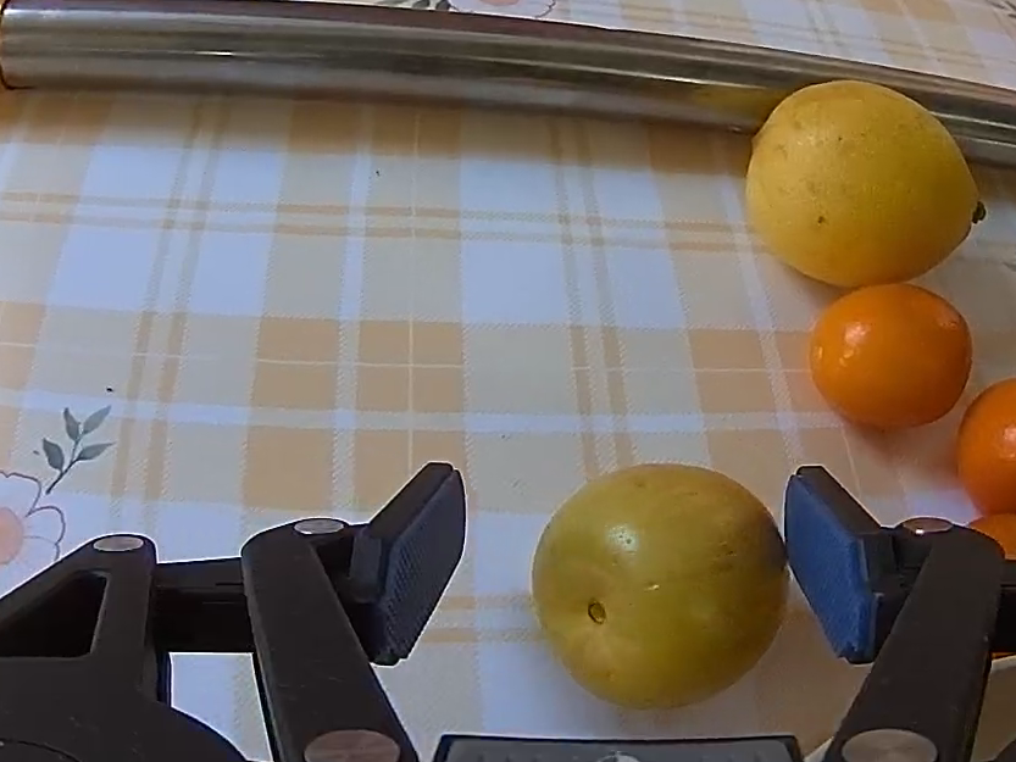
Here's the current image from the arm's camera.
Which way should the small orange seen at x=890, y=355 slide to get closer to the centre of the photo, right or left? Left.
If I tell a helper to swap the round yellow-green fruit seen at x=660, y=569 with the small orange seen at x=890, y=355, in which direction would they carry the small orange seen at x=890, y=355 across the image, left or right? Left.
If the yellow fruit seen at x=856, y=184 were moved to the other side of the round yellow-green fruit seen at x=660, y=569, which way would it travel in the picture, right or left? Left.
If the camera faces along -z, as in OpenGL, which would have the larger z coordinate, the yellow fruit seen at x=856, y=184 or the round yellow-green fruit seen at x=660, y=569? The round yellow-green fruit.
